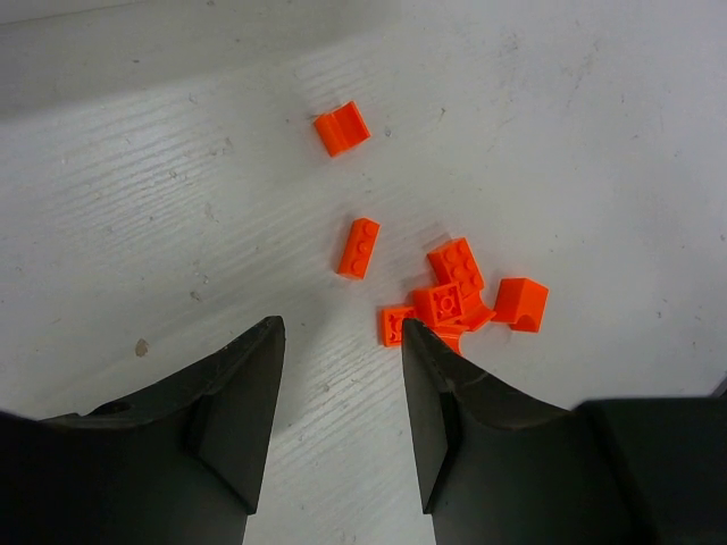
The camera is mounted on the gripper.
Which is farther away in this picture, the point at 642,95 or the point at 266,52? Reply in plain English.
=> Of the point at 642,95 and the point at 266,52, the one with the larger depth is the point at 642,95.
which of the point at 86,127 and the point at 487,229 does the camera see from farther away
Reply in plain English.
=> Given the point at 86,127 and the point at 487,229, the farther one from the lens is the point at 487,229.
Can you tell how far the point at 316,93 is from the camera? Reply in plain English.
=> From where the picture was taken, the point at 316,93 is about 0.18 m away.
What depth would a depth sensor at the camera report for the point at 286,409? Reply in plain English.
=> The distance from the camera to the point at 286,409 is 0.17 m.
Compute the norm of the vector from the point at 86,127 to the point at 642,95. Reply in plain English.
=> As the crow flies, the point at 86,127 to the point at 642,95 is 0.30 m.
How far is the point at 316,159 from where the picture was taken? Reply in plain English.
=> From the viewpoint of this photo, the point at 316,159 is 0.18 m away.
